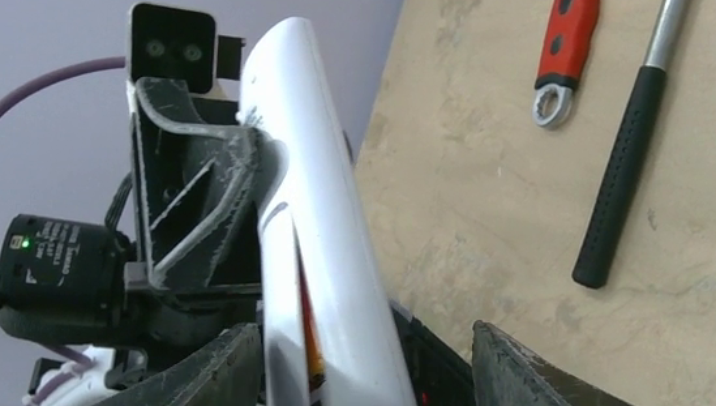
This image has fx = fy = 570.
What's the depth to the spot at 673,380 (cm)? Roughly 27.0 centimetres from the viewpoint.
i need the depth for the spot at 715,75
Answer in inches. I'd estimate 11.4 inches.
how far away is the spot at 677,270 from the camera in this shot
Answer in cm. Its depth is about 28.3 centimetres.
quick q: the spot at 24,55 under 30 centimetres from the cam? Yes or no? No.
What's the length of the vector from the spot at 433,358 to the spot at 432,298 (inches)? Best guess: 2.2 inches.
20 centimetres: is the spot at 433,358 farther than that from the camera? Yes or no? Yes.
